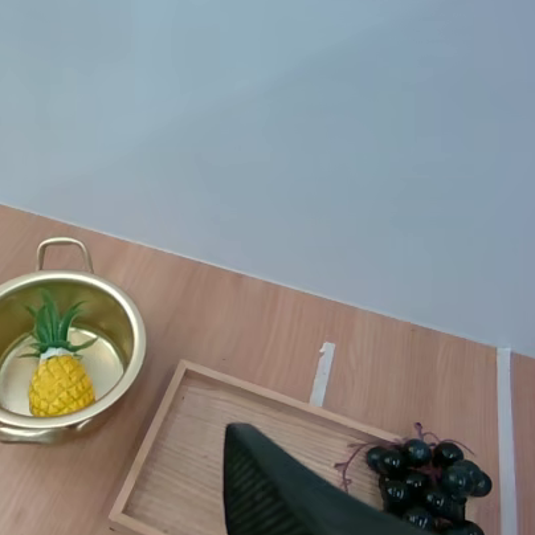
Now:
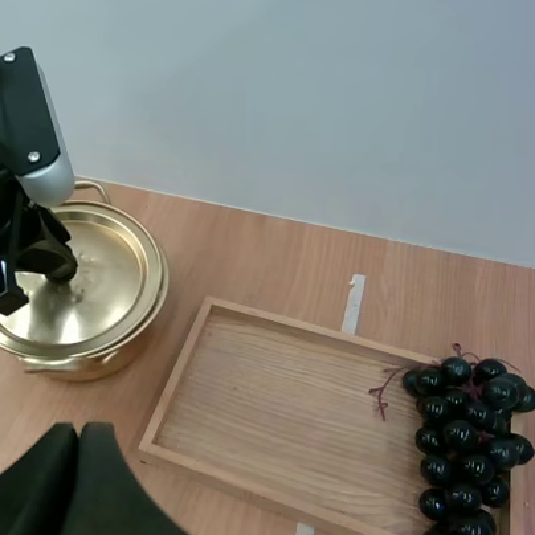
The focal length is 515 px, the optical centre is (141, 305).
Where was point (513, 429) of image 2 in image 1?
[467, 515]
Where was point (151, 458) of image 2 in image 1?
[120, 528]
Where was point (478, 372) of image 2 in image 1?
[437, 454]
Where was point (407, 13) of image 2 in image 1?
[386, 113]
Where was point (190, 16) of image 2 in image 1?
[180, 90]
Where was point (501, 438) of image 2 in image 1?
[456, 526]
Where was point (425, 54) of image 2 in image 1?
[402, 150]
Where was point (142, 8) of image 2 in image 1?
[134, 77]
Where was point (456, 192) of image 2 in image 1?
[423, 272]
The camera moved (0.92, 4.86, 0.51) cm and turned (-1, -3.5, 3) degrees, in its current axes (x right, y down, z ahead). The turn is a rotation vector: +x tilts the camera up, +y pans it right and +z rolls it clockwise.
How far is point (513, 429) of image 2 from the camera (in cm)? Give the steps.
Match in image 1: (467, 515)
Lens distortion: too large to triangulate
Depth ≈ 37.9 cm
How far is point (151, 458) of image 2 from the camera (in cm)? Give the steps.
Match in image 1: (120, 528)
Lens distortion: small
Corrected for the turn = (120, 528) rotated by (1, 3.5, -3) degrees = (163, 517)
Disparity in y = 517 - 458 = 59 px
Pixels from centre = 517 - 305 = 212 px
Depth = (focal length × move down - pixels from centre × move ahead) / disparity = (515 × 4.86 - 212 × 0.51) / 59 = (2502.9 - 108.12) / 59 = 2394.78 / 59 = 40.6 cm
